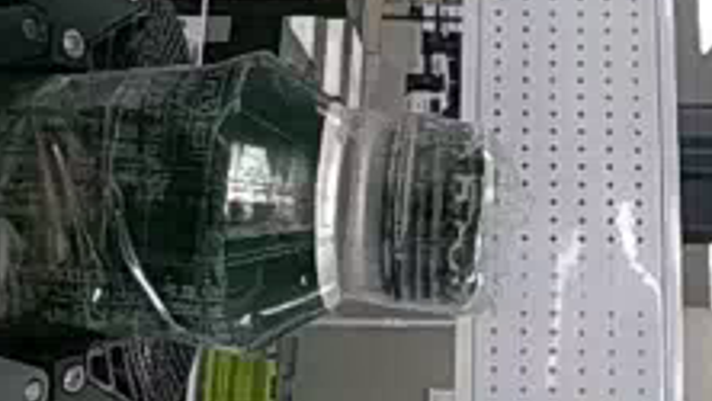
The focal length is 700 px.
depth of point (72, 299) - 12.5 cm.
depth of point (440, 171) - 11.9 cm.
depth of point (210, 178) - 11.3 cm.
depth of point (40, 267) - 12.4 cm.
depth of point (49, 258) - 12.3 cm.
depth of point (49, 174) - 12.3 cm.
